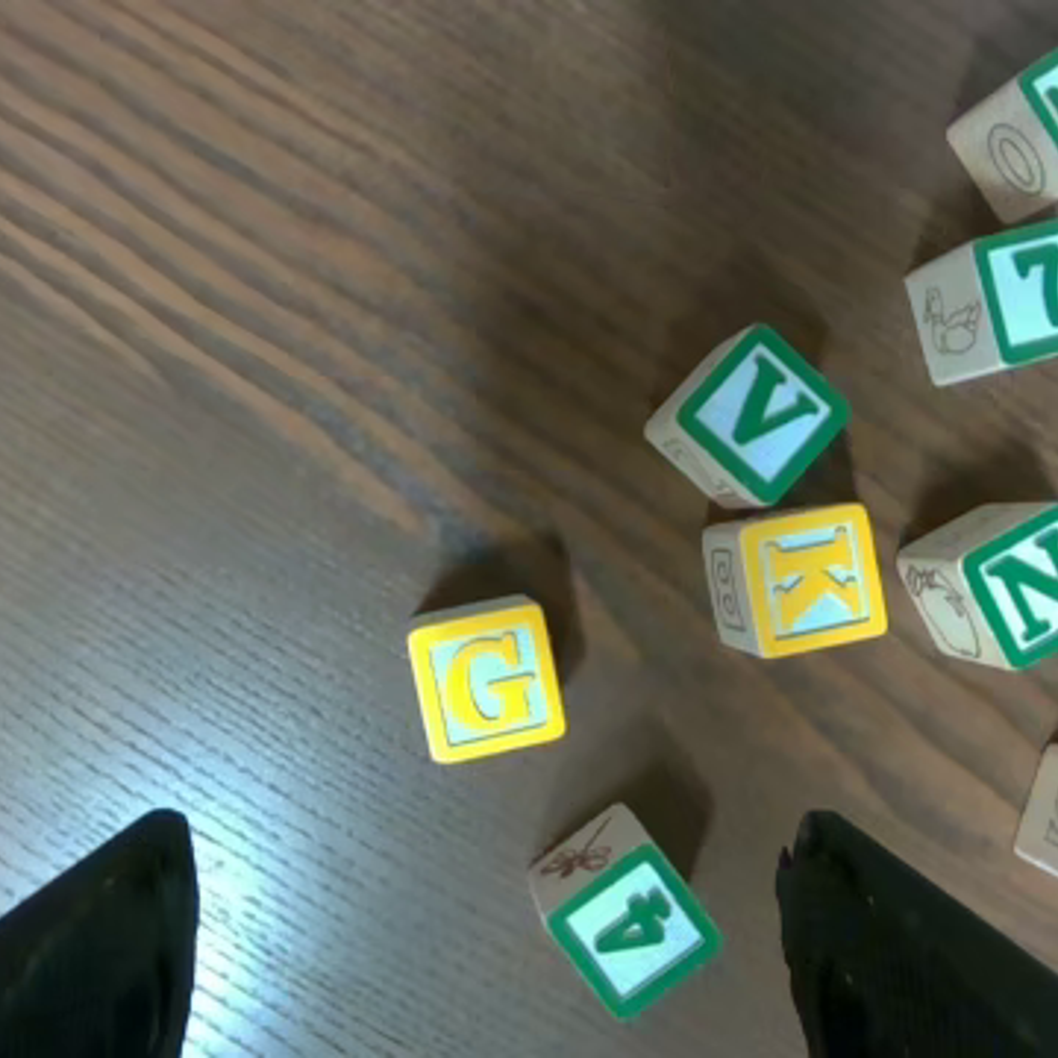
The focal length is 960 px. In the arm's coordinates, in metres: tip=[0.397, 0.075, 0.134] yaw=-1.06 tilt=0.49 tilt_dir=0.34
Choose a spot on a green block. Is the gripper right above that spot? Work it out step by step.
Green block: at (636, 936)
Going straight down, the gripper lands at: (432, 702)
Error right in the image ≈ 0.045 m
Error up in the image ≈ -0.052 m
Image right, in the arm's axes = (cos(yaw), sin(yaw)) = (cos(-1.06), sin(-1.06)) = (0.489, -0.872)
Image up, in the arm's axes = (-sin(yaw), cos(yaw)) = (0.872, 0.489)
Move = error right × image right + error up × image up = 0.045 × (0.489, -0.872) + (-0.052) × (0.872, 0.489) = (-0.023, -0.065) m
New position = tip + move = (0.397, 0.075) + (-0.023, -0.065) = (0.374, 0.010) m
Length of the move = √((-0.023)² + (-0.065)²) = 0.069 m
Lined up (within 0.02 m)? 0.069 ≥ 0.02, so no
